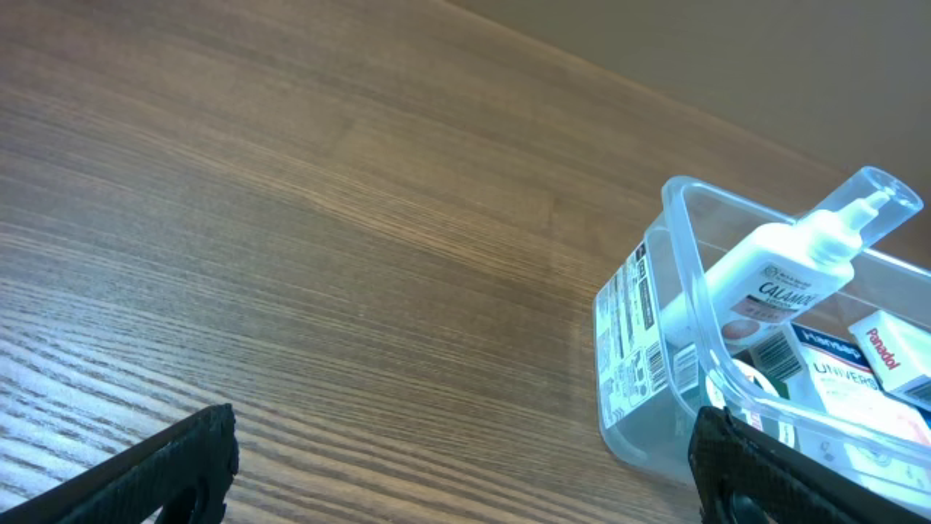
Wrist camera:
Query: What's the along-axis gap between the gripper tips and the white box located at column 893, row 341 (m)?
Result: roughly 0.159 m
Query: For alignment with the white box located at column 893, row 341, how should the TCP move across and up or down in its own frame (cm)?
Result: 25.5 cm right / 9.2 cm down
